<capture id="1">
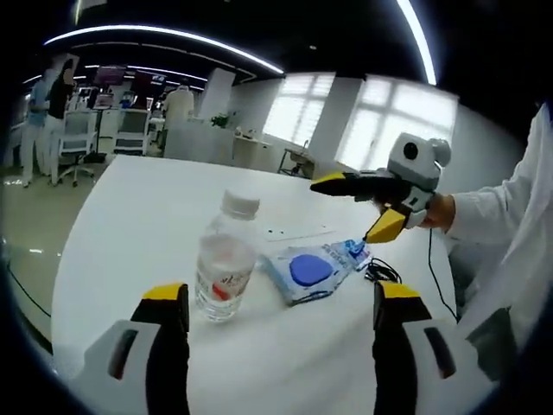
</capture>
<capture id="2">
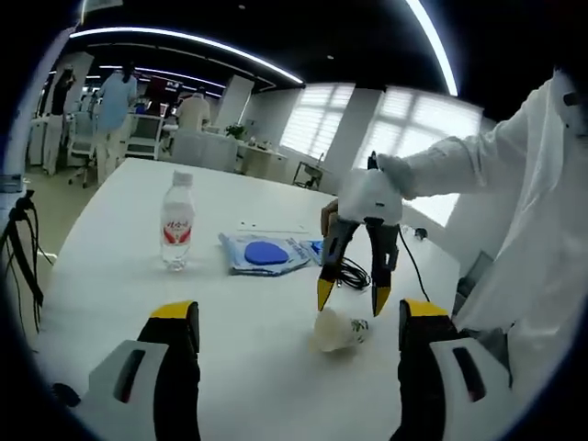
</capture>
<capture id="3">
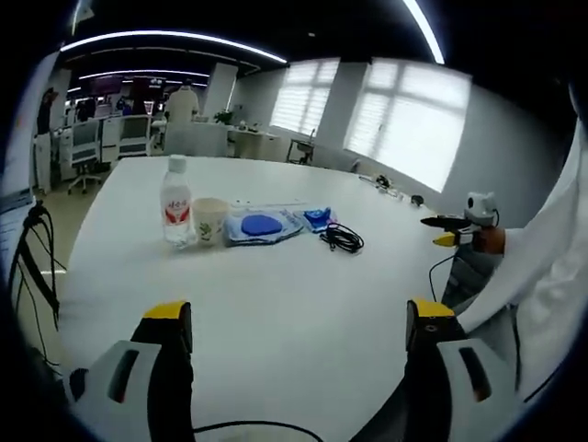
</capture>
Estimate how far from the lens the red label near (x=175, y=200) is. 0.27 meters
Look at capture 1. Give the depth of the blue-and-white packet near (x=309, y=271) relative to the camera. 0.35 meters
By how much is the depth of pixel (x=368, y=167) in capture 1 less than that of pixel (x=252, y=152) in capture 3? 1.02 meters
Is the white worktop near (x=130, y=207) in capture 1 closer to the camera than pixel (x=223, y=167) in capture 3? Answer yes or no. yes
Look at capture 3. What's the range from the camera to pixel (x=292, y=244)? 0.46 meters
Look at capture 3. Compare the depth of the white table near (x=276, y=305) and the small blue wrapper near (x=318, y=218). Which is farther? the small blue wrapper
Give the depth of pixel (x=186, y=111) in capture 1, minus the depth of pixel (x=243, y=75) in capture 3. -3.05 meters
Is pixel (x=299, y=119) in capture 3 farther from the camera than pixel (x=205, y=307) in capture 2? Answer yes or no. yes
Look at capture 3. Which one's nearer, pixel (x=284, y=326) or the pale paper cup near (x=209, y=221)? pixel (x=284, y=326)
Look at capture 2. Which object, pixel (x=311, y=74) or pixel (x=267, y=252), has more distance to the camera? pixel (x=311, y=74)
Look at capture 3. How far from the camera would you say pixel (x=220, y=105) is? 4.88 meters
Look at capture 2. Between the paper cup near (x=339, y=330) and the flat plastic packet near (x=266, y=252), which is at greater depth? the flat plastic packet
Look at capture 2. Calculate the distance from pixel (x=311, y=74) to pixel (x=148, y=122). 3.96 meters
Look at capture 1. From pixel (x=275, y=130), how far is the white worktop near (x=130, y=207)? 4.28 meters
